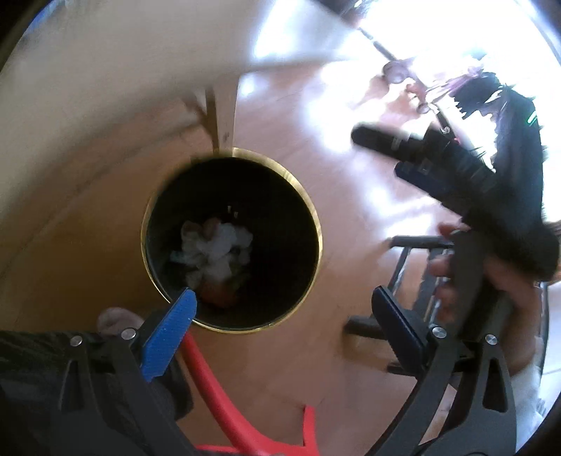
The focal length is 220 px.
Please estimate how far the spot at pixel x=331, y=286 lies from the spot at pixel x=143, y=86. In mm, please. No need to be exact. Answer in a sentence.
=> It comes to 658 mm.
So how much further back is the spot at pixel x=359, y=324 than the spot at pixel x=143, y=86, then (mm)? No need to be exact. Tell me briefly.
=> Roughly 510 mm farther from the camera.
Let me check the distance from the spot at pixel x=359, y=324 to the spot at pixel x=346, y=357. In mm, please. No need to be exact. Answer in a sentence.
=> They're about 135 mm apart.
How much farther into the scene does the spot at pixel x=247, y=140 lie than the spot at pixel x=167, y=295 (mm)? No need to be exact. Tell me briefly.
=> Roughly 459 mm.
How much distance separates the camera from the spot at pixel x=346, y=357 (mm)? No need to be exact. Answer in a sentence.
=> It's about 589 mm away.
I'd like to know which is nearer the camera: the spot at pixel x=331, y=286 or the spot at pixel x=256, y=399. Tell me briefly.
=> Closer: the spot at pixel x=256, y=399
